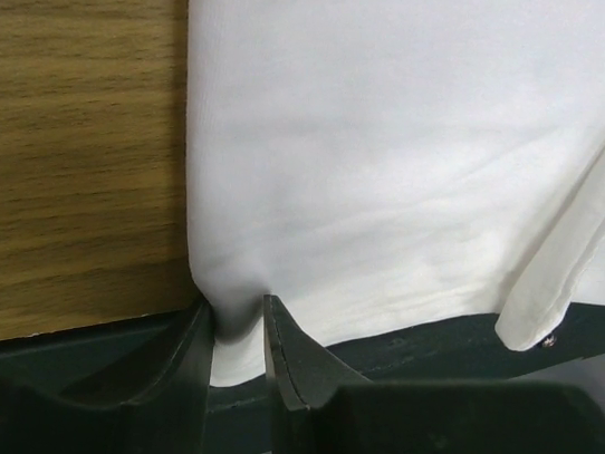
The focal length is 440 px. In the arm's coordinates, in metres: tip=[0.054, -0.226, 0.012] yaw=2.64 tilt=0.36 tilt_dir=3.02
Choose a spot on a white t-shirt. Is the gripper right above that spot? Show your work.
White t-shirt: at (375, 167)
Where the gripper would land: (236, 305)
Error right in the picture ≈ 0.044 m
Error up in the picture ≈ 0.046 m
Picture right, in the arm's axes = (cos(yaw), sin(yaw)) = (cos(2.64), sin(2.64)) = (-0.877, 0.481)
Picture up, in the arm's axes = (-sin(yaw), cos(yaw)) = (-0.481, -0.877)
Move = error right × picture right + error up × picture up = 0.044 × (-0.877, 0.481) + 0.046 × (-0.481, -0.877) = (-0.061, -0.019) m
New position = tip + move = (0.054, -0.226) + (-0.061, -0.019) = (-0.007, -0.245) m
Length of the move = √((-0.061)² + (-0.019)²) = 0.064 m
Lined up (within 0.02 m)? 0.064 ≥ 0.02, so no
